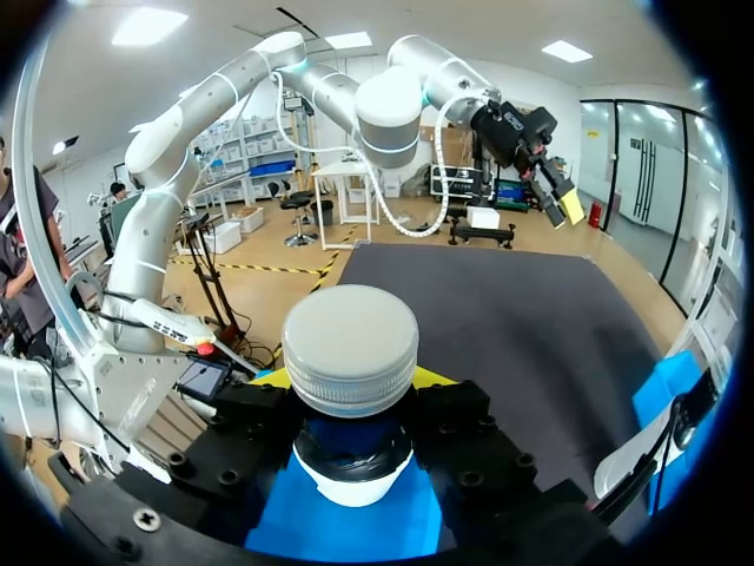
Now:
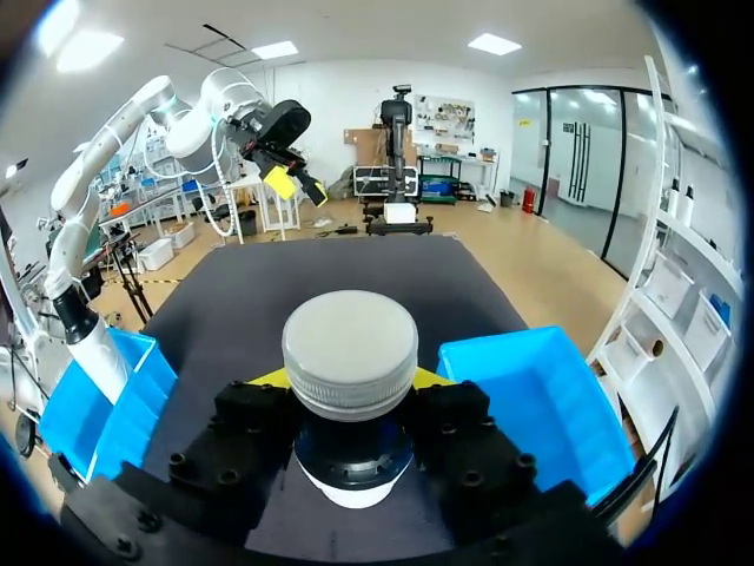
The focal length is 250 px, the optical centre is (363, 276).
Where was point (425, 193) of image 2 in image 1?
[500, 199]
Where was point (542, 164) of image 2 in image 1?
[610, 179]
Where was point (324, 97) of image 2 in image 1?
hidden
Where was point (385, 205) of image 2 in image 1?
[469, 208]
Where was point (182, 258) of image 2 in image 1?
[251, 244]
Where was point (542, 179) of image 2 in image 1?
[609, 195]
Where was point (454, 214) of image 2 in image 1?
[526, 222]
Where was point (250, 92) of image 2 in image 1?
[481, 78]
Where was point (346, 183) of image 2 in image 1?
[421, 180]
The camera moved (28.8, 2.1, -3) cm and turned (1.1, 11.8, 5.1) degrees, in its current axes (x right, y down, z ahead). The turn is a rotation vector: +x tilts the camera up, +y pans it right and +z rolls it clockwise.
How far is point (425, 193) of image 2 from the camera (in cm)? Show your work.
Match in image 1: (500, 199)
Lens distortion: too large to triangulate
Depth by eye ≈ 366.2 cm
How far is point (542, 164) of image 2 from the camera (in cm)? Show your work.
Match in image 1: (610, 179)
Lens distortion: too large to triangulate
Depth by eye ≈ 305.5 cm
